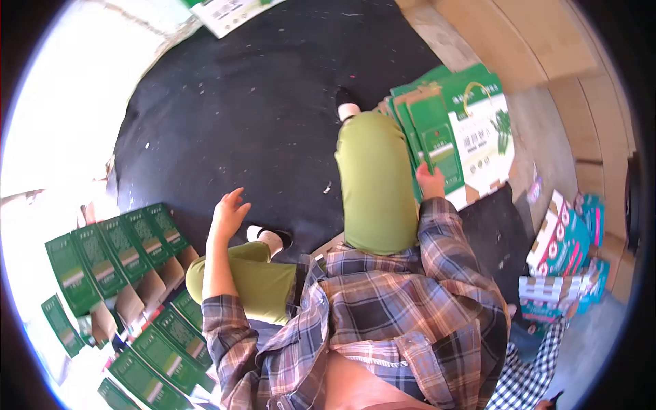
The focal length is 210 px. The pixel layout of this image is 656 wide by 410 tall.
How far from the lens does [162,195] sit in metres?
0.80

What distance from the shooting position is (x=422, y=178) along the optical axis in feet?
1.82

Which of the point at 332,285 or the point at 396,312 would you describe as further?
the point at 332,285

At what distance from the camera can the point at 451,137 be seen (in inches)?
22.66

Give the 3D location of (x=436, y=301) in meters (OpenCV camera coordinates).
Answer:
(0.131, 0.112, 0.195)

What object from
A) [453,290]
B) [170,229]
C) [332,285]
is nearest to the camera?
[453,290]

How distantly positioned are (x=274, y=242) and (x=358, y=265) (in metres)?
0.37

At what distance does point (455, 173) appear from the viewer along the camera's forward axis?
62.2 cm

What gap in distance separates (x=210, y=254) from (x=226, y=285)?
69 mm

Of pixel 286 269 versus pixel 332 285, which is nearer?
pixel 332 285

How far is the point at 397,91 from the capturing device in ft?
1.84

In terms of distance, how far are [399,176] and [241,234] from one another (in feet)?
2.02

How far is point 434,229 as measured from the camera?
0.35 m

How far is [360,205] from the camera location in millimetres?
373

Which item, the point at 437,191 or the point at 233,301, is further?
the point at 437,191

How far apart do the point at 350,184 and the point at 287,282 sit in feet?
0.91

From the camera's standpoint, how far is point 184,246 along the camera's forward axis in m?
0.80

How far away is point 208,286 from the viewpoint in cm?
34.5

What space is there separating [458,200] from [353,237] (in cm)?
49.2

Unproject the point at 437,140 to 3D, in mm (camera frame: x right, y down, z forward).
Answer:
(369, -204, 580)

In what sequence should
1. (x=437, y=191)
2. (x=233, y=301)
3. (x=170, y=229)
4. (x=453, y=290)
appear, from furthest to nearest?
(x=170, y=229) > (x=437, y=191) > (x=233, y=301) > (x=453, y=290)

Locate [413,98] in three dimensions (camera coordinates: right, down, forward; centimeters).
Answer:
(27.7, -31.9, 53.4)

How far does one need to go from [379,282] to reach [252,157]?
25.65 inches
